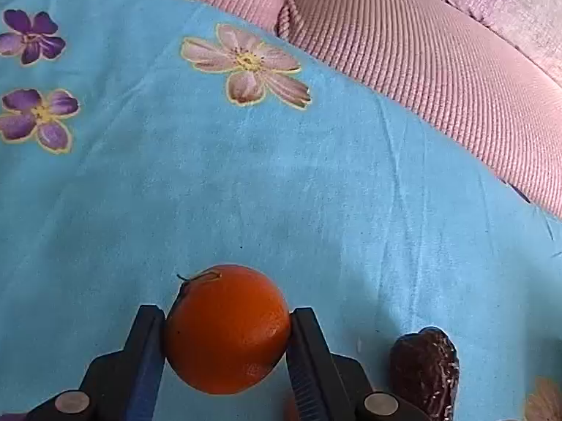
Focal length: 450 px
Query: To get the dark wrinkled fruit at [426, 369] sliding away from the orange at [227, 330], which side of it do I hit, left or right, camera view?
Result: Left.
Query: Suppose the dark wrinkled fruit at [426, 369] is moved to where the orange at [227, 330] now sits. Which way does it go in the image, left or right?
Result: Left.
